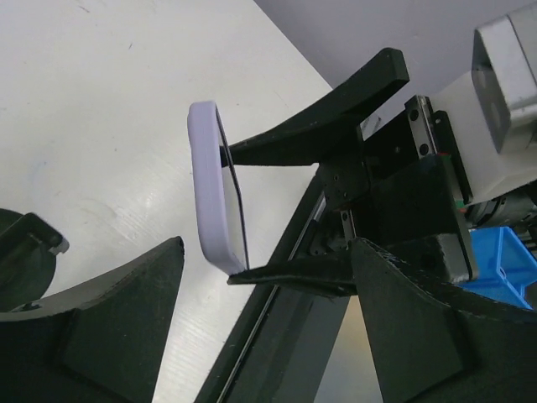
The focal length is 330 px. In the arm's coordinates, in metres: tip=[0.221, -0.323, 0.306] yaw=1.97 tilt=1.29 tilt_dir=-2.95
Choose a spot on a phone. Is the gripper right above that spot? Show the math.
Phone: at (214, 197)
Going straight down, the gripper lands at: (124, 292)
Gap right in the picture ≈ -0.028 m (measured parallel to the ground, though from here the point appears right of the landing spot)
Gap up in the picture ≈ 0.015 m
Picture right, in the arm's axes = (cos(yaw), sin(yaw)) = (cos(1.97), sin(1.97)) = (-0.389, 0.921)
Picture up, in the arm's axes = (-sin(yaw), cos(yaw)) = (-0.921, -0.389)
Move = gap right × picture right + gap up × picture up = -0.028 × (-0.389, 0.921) + 0.015 × (-0.921, -0.389) = (-0.003, -0.032) m
Target = tip + move = (0.221, -0.323) + (-0.003, -0.032) = (0.218, -0.355) m
Length of the move = √((-0.003)² + (-0.032)²) = 0.032 m
Lined up (within 0.02 m)? 0.032 ≥ 0.02, so no
